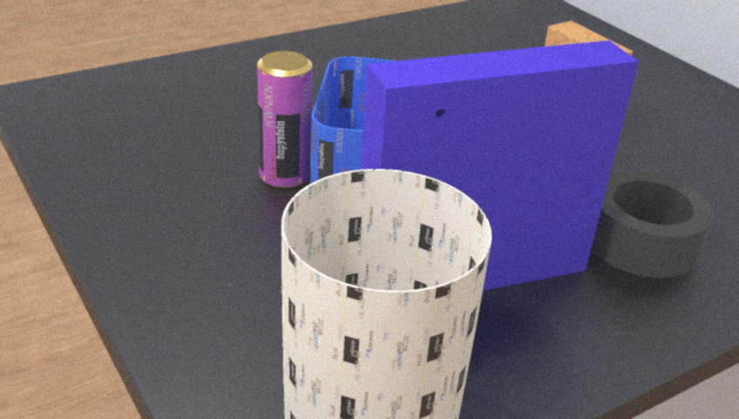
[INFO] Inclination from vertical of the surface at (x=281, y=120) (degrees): 0
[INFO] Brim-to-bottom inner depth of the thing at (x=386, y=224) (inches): 6.7
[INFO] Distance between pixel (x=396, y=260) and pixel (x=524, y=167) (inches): 5.8
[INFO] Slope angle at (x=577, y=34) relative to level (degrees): 1
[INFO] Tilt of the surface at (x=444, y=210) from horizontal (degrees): 90
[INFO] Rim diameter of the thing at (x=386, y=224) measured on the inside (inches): 5.1
